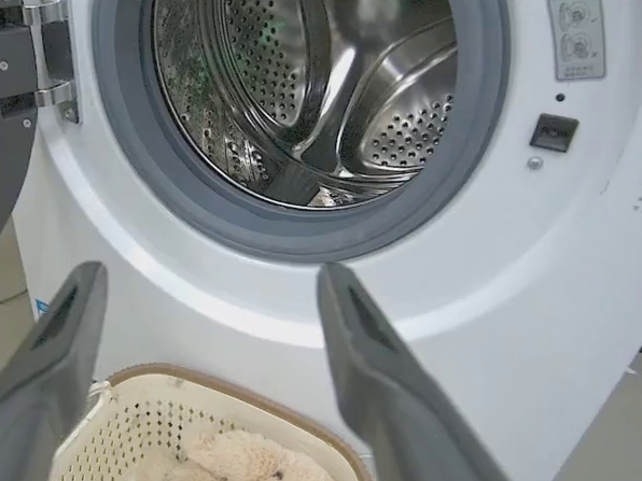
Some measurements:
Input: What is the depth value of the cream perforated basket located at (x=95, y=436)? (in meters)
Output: 0.519 meters
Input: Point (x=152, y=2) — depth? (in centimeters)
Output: 46.0 centimeters
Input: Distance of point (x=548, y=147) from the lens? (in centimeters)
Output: 38.2 centimeters
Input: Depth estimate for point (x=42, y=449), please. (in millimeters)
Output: 69 millimeters
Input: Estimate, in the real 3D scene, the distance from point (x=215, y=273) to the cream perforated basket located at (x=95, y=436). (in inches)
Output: 8.6 inches
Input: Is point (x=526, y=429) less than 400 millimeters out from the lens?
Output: No
